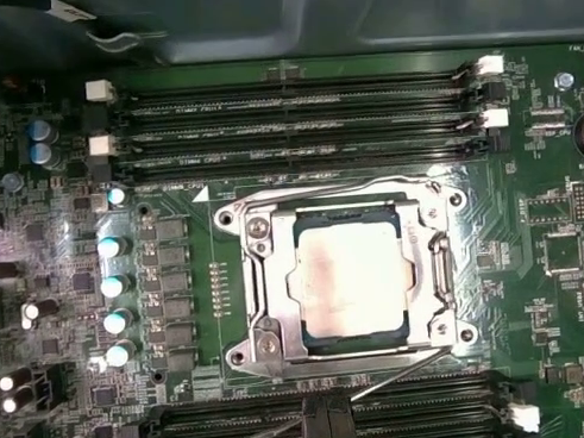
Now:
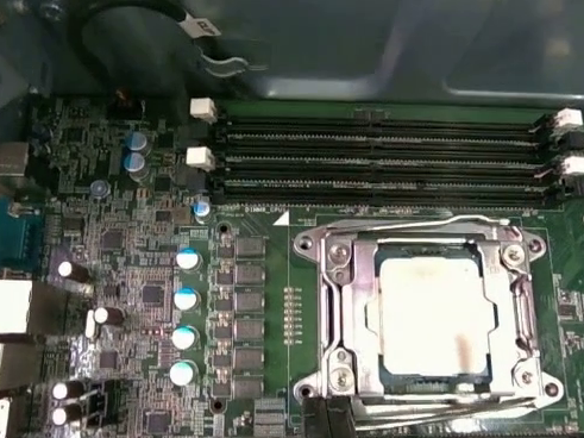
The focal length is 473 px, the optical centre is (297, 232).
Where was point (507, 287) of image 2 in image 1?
[425, 245]
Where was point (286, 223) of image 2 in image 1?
[205, 198]
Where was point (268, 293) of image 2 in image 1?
[194, 270]
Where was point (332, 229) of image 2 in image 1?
[251, 202]
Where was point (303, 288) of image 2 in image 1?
[228, 262]
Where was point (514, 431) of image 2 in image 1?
[431, 375]
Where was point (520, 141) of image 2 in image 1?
[444, 88]
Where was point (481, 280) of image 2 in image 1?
[398, 241]
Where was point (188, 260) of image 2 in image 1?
[109, 250]
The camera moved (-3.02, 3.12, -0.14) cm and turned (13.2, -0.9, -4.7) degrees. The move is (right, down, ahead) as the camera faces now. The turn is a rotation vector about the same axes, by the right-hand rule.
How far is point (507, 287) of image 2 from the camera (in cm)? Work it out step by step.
Match in image 1: (425, 245)
Lens distortion: small
Without the rotation = (425, 245) rotated by (-13.2, 0.9, 4.7) degrees = (432, 368)
Disparity in y = 368 - 287 = 81 px
Pixels from centre = 368 - 232 = 136 px
Depth = (focal length * move down - pixels from centre * move ahead) / disparity = (473 * 3.12 - 136 * (-0.14)) / 81 = (1475.76 - (-19.04)) / 81 = 1494.8 / 81 = 18.5 cm
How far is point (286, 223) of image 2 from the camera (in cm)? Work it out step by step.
Match in image 1: (205, 198)
Lens distortion: small
Without the rotation = (205, 198) rotated by (-13.2, 0.9, 4.7) degrees = (211, 300)
Disparity in y = 300 - 223 = 77 px
Pixels from centre = 300 - 232 = 68 px
Depth = (focal length * move down - pixels from centre * move ahead) / disparity = (473 * 3.12 - 68 * (-0.14)) / 77 = (1475.76 - (-9.52)) / 77 = 1485.28 / 77 = 19.3 cm
